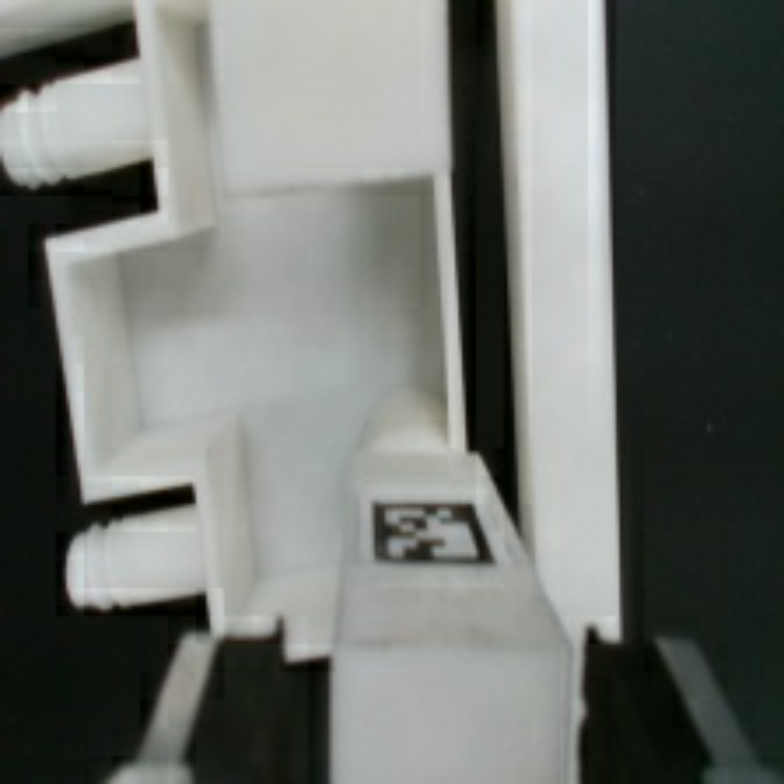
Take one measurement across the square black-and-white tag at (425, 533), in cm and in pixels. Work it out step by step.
Physical span ≈ 1.9 cm
Edges: (376, 533), (481, 533)
Span in pixels = 481 - 376 = 105 px
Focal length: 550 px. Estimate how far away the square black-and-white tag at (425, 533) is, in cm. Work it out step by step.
Distance from the camera = focal length · physical span / span in pixels = 550 · 1.9 / 105 = 10.0 cm
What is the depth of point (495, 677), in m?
0.069
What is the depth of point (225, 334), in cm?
16.6
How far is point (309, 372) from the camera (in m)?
0.166
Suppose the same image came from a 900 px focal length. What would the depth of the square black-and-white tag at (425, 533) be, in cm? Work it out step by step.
Distance from the camera = focal length · physical span / span in pixels = 900 · 1.9 / 105 = 16.3 cm
